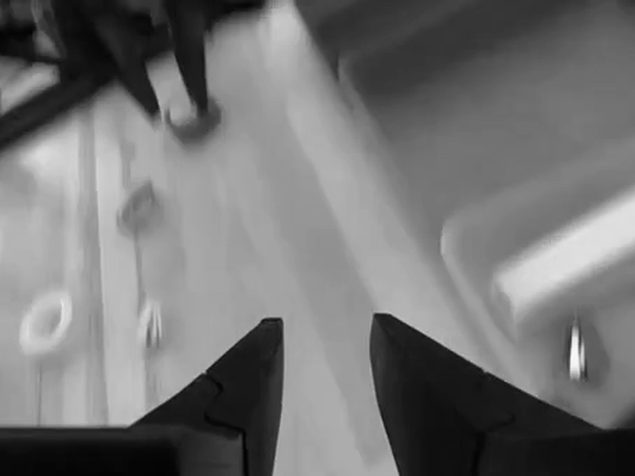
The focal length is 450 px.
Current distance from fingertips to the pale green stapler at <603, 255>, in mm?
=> 200 mm
